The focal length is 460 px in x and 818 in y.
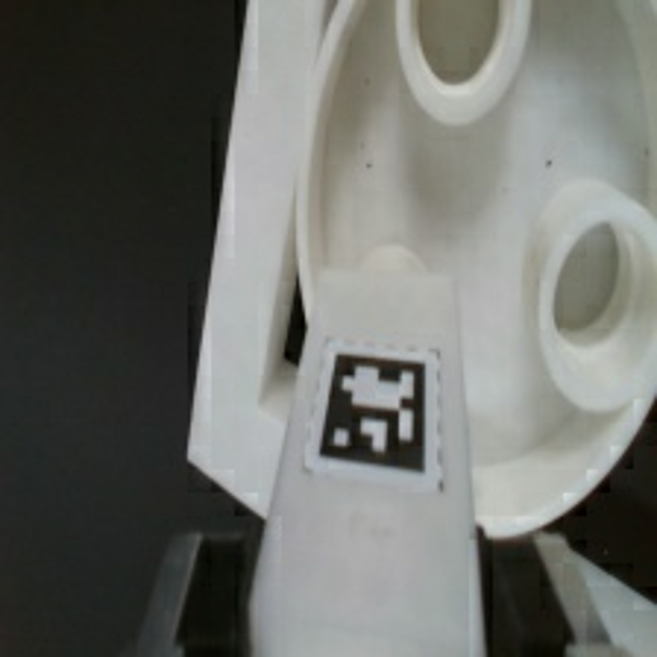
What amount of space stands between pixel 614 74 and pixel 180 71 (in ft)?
0.449

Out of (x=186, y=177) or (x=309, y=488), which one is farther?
(x=186, y=177)

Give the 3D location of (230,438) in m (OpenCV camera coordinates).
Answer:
(-0.033, 0.021, 0.147)

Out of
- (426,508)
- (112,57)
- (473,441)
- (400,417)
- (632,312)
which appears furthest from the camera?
(112,57)

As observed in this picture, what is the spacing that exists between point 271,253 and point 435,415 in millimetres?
65

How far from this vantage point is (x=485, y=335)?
0.145 metres

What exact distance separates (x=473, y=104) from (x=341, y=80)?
0.127 ft

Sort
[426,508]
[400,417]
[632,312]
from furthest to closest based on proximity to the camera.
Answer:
[632,312]
[400,417]
[426,508]

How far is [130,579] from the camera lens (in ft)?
0.657

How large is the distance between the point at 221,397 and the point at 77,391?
0.084 meters

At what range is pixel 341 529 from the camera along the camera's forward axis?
0.064m

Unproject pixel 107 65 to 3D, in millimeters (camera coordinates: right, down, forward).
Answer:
(-83, -53, 170)

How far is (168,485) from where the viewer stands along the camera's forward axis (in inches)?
7.46

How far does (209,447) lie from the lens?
14.9 cm

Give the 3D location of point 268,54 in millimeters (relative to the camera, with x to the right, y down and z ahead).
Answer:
(-18, -42, 128)

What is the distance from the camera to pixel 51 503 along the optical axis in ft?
0.667

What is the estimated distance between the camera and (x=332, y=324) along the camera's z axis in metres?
0.106

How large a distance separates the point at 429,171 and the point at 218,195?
0.250ft

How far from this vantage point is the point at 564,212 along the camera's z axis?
124mm

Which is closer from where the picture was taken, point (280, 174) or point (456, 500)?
point (456, 500)

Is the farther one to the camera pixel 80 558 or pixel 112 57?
pixel 80 558

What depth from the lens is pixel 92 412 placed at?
192 mm

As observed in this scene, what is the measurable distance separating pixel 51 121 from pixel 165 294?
0.188 feet
